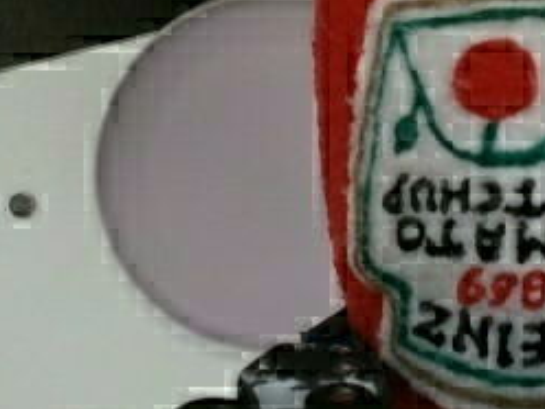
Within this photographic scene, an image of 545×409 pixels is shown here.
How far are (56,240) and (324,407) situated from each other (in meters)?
0.407

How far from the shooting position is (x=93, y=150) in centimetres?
47.6

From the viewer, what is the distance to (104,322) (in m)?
0.482

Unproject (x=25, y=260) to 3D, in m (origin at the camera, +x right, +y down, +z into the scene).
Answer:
(-0.167, 0.038, 0.486)

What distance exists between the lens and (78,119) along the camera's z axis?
0.476 meters

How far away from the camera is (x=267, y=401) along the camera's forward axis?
0.369ft

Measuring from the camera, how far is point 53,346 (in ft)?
1.597

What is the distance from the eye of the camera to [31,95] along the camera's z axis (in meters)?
0.479

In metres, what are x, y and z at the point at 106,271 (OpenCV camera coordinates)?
(-0.112, 0.046, 0.480)

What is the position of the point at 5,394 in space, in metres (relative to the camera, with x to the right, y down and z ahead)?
(-0.182, 0.131, 0.492)

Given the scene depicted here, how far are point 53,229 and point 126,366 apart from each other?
10.5 cm

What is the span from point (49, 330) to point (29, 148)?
125 millimetres

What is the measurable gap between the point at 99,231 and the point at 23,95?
105 mm

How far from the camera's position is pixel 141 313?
48.0 centimetres

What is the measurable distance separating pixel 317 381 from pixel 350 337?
0.080 ft

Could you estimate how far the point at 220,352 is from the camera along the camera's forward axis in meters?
0.476

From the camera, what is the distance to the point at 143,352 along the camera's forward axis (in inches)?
18.93
